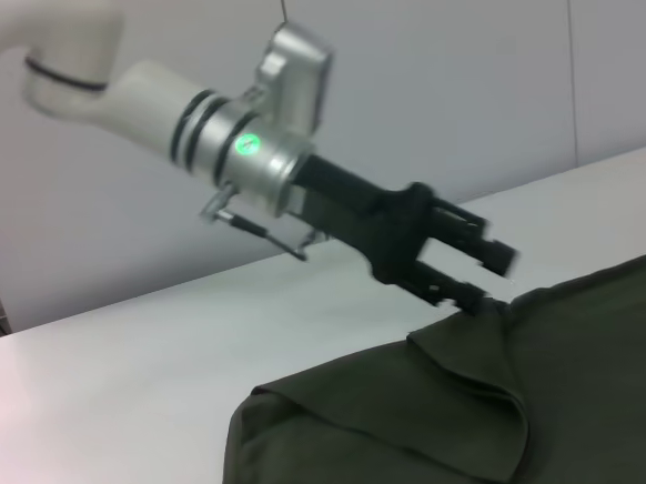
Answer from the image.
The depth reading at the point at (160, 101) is 50.5 cm.
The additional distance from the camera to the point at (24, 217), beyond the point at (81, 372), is 14.2 cm.
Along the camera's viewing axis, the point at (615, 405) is 43.2 cm out.
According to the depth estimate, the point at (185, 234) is 83.8 cm from the camera.
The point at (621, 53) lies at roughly 94.5 cm from the camera.
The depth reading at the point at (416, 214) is 49.0 cm.
